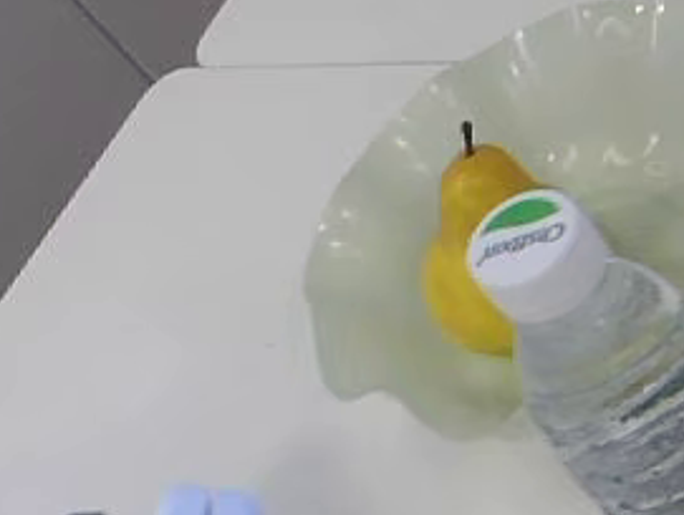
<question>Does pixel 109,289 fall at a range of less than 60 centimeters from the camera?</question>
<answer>No</answer>
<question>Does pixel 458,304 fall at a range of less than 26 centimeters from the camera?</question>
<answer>No</answer>
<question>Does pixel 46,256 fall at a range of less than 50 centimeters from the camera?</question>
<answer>No</answer>
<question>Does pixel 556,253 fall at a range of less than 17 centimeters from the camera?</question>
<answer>No</answer>
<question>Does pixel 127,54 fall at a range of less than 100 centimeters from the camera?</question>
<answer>No</answer>
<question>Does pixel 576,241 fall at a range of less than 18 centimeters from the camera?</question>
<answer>No</answer>
